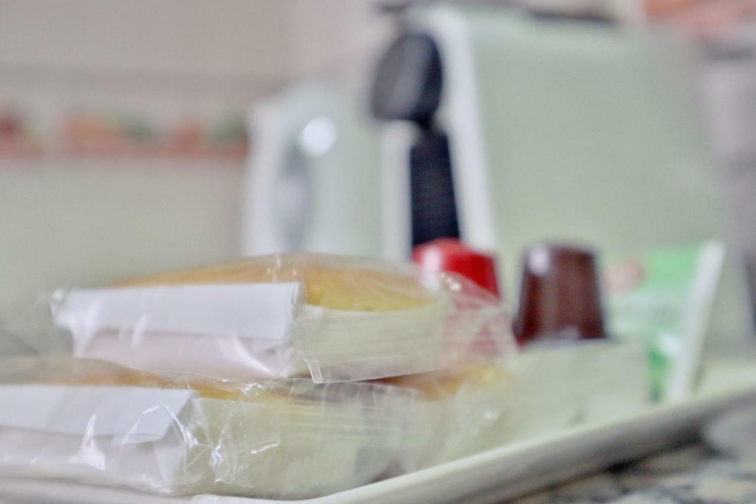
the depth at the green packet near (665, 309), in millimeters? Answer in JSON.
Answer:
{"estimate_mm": 422}
